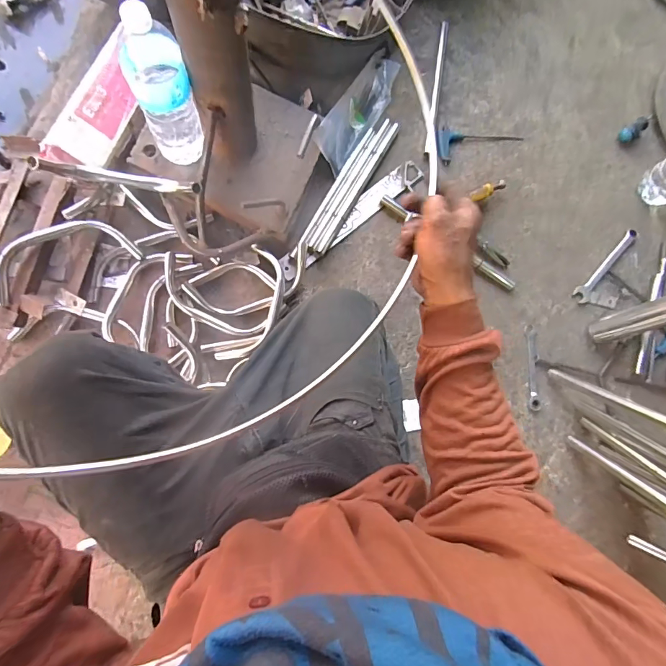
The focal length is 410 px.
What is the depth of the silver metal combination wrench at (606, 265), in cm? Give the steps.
Opposite edges: (637, 235), (577, 301)
True size across the view: about 18.3 cm
Apparent size = sqrt((637 - 577)^2 + (301 - 235)^2) = 89 px
Distance = focal length * true size / apparent size = 410 * 18.3 / 89 = 84.3 cm
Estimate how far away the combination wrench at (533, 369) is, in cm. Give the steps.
Opposite edges: (532, 325), (534, 412)
True size across the view: about 17.0 cm
Apparent size = sqrt((534 - 532)^2 + (412 - 325)^2) = 87 px
Distance = focal length * true size / apparent size = 410 * 17.0 / 87 = 80.1 cm
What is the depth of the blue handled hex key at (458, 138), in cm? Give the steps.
Opposite edges: (442, 162), (521, 137)
True size across the view: about 17.3 cm
Apparent size = sqrt((521 - 442)^2 + (162 - 137)^2) = 83 px
Distance = focal length * true size / apparent size = 410 * 17.3 / 83 = 85.5 cm
